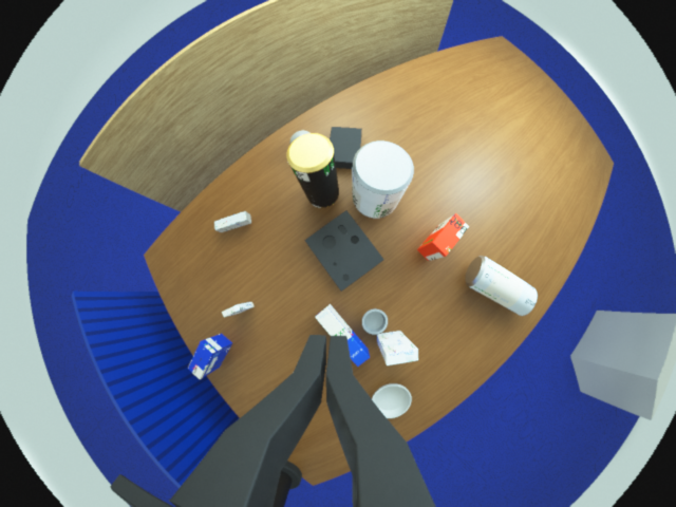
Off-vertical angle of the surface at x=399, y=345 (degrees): 0
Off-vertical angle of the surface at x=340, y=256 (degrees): 90
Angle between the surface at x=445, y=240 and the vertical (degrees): 89
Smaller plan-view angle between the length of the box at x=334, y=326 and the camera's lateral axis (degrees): 51
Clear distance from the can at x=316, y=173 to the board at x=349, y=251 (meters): 0.02
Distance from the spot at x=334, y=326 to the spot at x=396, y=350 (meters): 0.09
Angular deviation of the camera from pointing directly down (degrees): 8
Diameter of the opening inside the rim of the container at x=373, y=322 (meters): 0.03
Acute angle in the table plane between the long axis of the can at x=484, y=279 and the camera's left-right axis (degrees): 27
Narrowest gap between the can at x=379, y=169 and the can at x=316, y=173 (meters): 0.02
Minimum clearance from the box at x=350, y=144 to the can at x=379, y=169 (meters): 0.02
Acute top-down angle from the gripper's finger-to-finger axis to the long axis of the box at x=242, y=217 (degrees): 14
